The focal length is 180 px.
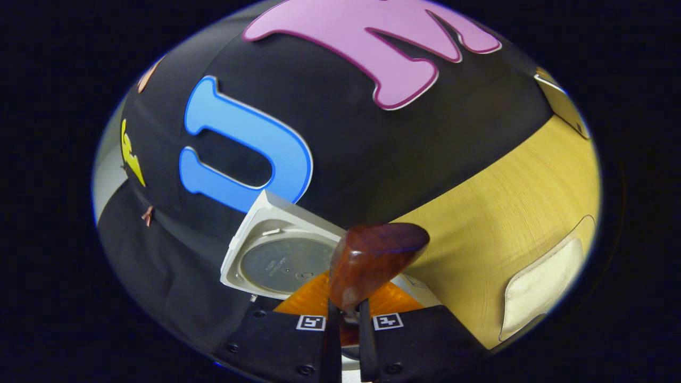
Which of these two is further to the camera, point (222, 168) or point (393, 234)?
point (222, 168)

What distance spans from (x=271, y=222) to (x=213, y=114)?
225 millimetres

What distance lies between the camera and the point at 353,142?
272 mm

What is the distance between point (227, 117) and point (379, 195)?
36.3 centimetres

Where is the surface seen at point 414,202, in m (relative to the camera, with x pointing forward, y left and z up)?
(0.439, -0.199, -0.019)

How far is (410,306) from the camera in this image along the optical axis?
7.5 cm

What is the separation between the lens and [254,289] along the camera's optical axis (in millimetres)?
251

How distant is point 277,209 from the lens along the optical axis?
0.602ft

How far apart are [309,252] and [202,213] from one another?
409 millimetres

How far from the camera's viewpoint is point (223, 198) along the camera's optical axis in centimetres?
35.3

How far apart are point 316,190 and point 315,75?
0.829ft

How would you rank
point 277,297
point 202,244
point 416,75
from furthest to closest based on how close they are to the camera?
point 202,244 → point 277,297 → point 416,75

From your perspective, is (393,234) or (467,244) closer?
(393,234)

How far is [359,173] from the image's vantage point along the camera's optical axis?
13.08 inches

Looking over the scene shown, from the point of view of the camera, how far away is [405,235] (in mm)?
65

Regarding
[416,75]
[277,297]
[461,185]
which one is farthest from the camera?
[461,185]

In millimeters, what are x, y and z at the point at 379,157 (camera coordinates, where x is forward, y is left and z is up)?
(301, -69, 81)

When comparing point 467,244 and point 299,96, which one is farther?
point 467,244

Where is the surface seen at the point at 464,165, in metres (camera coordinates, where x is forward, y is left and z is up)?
(0.324, -0.290, 0.083)

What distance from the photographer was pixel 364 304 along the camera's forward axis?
8.1 cm

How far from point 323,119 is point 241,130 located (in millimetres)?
137

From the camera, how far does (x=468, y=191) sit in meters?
0.372

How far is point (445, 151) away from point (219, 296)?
3.208 feet
